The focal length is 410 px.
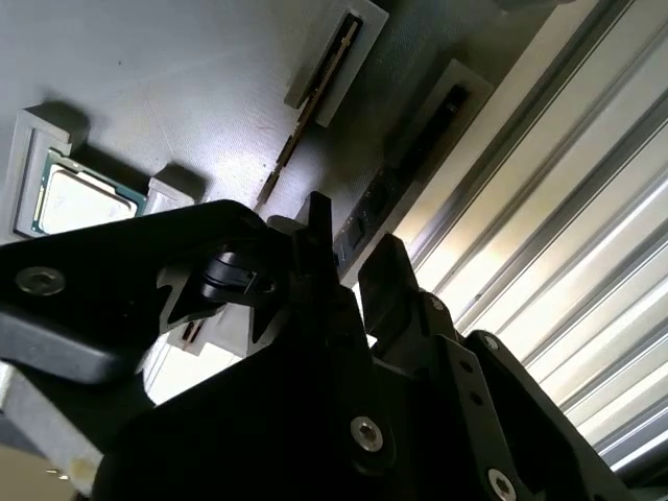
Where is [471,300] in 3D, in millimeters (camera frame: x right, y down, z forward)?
(63, 23, 187)

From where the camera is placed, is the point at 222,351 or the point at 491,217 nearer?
the point at 491,217

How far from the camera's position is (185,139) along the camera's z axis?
0.495 ft

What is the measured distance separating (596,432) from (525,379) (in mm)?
175

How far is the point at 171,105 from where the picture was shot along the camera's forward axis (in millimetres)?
145

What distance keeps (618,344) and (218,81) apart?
21.1 cm

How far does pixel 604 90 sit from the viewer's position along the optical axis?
5.62 inches

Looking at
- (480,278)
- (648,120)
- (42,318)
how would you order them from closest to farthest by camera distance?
(42,318)
(648,120)
(480,278)

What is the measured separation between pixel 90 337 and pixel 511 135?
0.147 meters

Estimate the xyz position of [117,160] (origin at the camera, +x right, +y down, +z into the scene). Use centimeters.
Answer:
(-8.2, -3.4, 15.6)

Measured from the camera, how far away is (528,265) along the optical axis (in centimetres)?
17.8

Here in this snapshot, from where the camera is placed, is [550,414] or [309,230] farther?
[309,230]

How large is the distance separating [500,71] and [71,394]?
0.478 feet

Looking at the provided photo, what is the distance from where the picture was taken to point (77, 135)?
146mm

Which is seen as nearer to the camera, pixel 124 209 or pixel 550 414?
pixel 550 414

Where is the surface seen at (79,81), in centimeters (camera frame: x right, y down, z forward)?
(-8.8, -5.9, 14.3)

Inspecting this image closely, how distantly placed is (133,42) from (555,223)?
171mm

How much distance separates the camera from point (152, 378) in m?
0.222

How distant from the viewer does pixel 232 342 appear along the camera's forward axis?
19.7cm

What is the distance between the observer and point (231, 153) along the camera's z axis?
153 millimetres

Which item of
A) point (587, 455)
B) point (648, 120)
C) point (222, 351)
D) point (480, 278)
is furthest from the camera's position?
point (222, 351)

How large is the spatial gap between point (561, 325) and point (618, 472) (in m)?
0.123

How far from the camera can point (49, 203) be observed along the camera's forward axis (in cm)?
15.3
